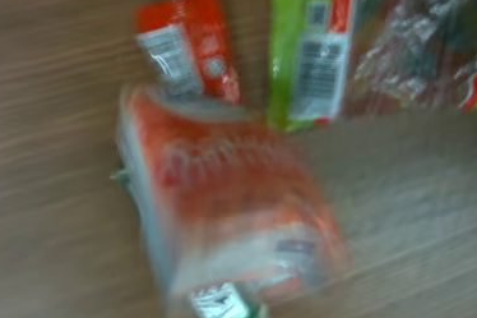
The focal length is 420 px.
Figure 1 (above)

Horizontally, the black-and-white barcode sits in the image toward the left.
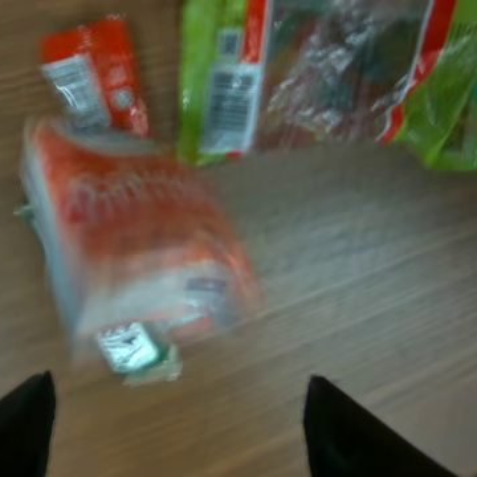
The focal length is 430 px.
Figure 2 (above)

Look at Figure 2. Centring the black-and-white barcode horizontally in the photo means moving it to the right.
